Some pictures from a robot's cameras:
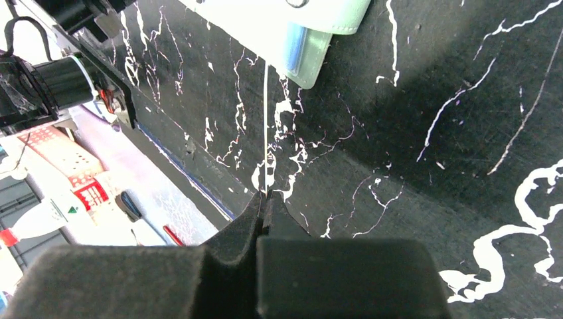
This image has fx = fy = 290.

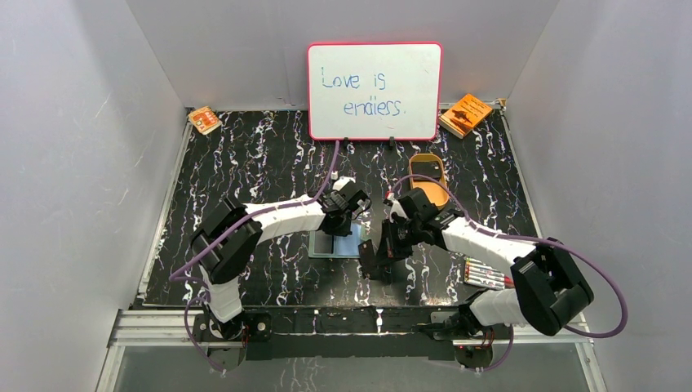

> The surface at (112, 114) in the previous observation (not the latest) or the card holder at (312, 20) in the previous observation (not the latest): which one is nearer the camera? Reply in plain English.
The card holder at (312, 20) in the previous observation (not the latest) is nearer the lens.
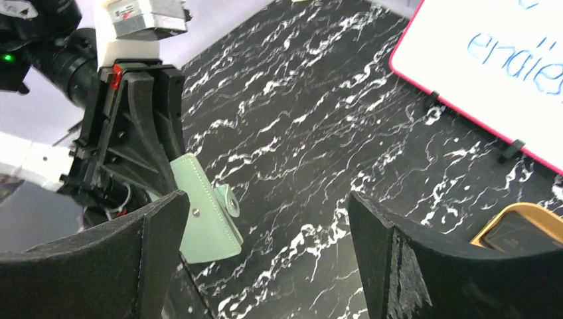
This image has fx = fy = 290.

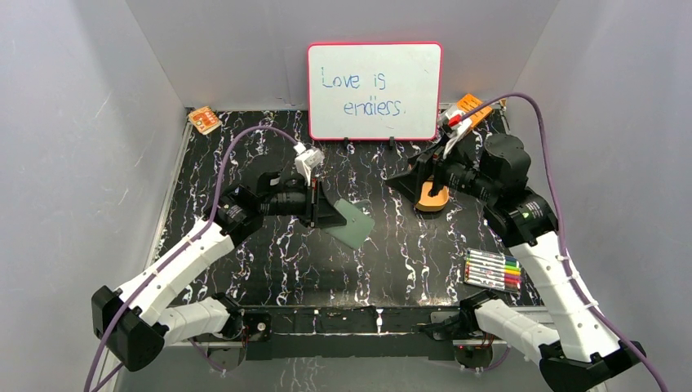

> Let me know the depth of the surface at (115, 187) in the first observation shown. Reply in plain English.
It's about 68.6cm away.
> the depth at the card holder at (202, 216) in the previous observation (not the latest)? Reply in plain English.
27.0cm from the camera.
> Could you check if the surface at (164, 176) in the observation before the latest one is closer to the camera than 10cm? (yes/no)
no
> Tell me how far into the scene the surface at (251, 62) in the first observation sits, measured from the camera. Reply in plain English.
Roughly 18.5cm from the viewpoint.
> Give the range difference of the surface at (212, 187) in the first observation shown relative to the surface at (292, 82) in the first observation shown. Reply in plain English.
Roughly 15.1cm.
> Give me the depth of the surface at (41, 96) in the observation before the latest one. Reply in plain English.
It's 66.9cm away.
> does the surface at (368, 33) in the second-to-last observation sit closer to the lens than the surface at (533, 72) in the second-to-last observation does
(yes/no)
no
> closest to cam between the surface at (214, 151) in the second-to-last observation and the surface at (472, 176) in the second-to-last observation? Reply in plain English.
The surface at (472, 176) in the second-to-last observation is the nearer one.
